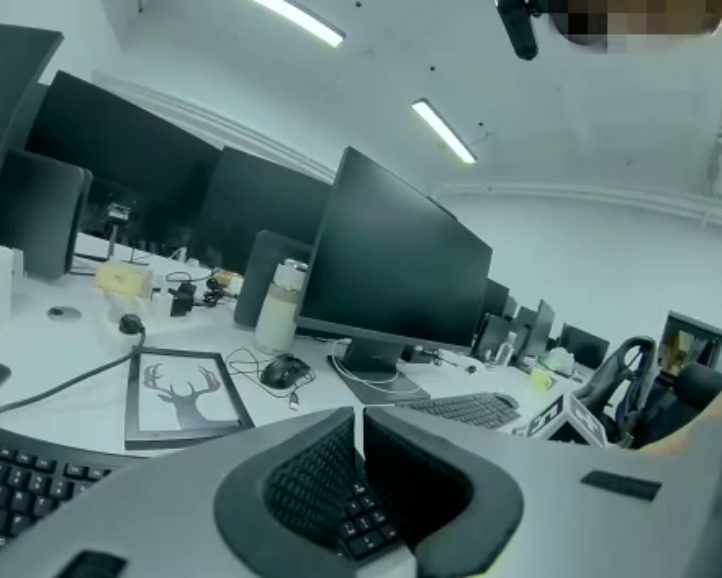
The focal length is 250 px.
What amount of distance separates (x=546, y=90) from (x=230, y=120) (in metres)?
3.58

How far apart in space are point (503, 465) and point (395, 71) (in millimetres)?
3615

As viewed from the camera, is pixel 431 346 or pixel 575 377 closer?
pixel 431 346

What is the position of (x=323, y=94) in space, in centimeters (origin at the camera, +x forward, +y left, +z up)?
(290.1, 51.0, 273.7)

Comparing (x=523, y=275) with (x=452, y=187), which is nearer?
(x=523, y=275)

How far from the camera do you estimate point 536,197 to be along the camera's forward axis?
10.162 ft

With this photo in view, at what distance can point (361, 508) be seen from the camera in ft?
0.66

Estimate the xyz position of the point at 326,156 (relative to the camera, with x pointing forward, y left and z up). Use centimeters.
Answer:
(318.9, 47.3, 186.4)

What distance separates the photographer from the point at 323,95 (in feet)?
9.55

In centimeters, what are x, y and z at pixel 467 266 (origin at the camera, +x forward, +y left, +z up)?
(62.6, -28.2, 6.1)

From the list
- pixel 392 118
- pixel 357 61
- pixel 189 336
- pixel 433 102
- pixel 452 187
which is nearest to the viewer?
pixel 189 336

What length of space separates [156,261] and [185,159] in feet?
1.43

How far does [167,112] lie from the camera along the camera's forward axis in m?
2.06

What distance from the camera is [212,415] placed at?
10.46 inches

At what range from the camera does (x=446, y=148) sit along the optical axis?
11.991 ft

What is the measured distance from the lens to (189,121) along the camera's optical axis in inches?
88.90

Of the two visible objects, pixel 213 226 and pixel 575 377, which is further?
pixel 575 377

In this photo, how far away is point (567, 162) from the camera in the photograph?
273.1cm

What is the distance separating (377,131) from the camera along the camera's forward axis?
11.432ft

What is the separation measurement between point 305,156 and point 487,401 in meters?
3.27

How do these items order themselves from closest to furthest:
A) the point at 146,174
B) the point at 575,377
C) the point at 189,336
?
the point at 189,336 < the point at 146,174 < the point at 575,377

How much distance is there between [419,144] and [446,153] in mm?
468

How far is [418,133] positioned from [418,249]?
3.87m
